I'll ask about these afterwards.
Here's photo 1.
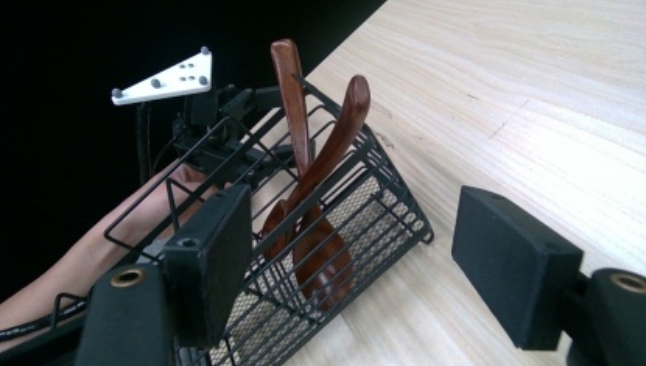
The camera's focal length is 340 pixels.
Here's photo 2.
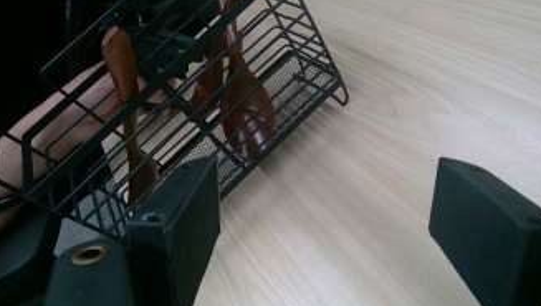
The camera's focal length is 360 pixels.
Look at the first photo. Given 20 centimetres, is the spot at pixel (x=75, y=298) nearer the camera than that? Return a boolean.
false
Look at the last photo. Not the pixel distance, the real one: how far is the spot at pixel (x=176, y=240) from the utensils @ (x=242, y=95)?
21 centimetres
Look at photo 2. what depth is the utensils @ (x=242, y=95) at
27 centimetres
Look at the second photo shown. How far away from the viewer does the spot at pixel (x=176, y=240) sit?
7 centimetres
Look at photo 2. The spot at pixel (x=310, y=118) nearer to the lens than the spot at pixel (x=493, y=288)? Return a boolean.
false
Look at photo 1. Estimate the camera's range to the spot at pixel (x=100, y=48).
83 centimetres
